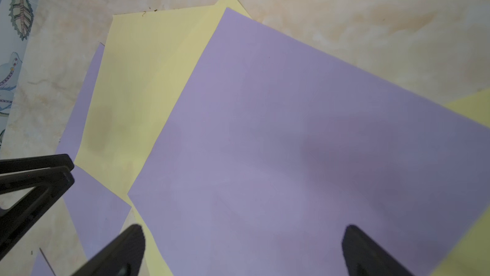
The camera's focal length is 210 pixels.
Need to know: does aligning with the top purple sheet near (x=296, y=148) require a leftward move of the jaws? No
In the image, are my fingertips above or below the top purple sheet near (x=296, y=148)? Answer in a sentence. In the image, the fingertips are below the top purple sheet near (x=296, y=148).
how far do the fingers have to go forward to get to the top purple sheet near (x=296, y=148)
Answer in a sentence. The fingertips would draw level with the top purple sheet near (x=296, y=148) after a forward move of 5.4 centimeters.
